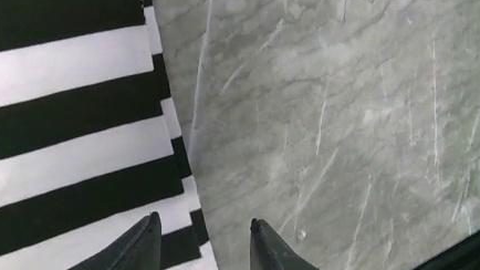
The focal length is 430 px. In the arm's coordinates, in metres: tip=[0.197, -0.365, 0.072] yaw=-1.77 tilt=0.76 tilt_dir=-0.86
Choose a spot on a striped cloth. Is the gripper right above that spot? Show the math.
Striped cloth: at (25, 134)
Spot straight below the gripper: (146, 180)
Gap right in the picture ≈ -0.048 m
Gap up in the picture ≈ 0.026 m
Picture right, in the arm's axes = (cos(yaw), sin(yaw)) = (cos(-1.77), sin(-1.77)) = (-0.198, -0.980)
Picture up, in the arm's axes = (-sin(yaw), cos(yaw)) = (0.980, -0.198)
Move = gap right × picture right + gap up × picture up = -0.048 × (-0.198, -0.980) + 0.026 × (0.980, -0.198) = (0.035, 0.042) m
Goal = tip + move = (0.197, -0.365) + (0.035, 0.042) = (0.232, -0.323) m
Length of the move = √(0.035² + 0.042²) = 0.055 m
Lined up (within 0.02 m)? 0.055 ≥ 0.02, so no
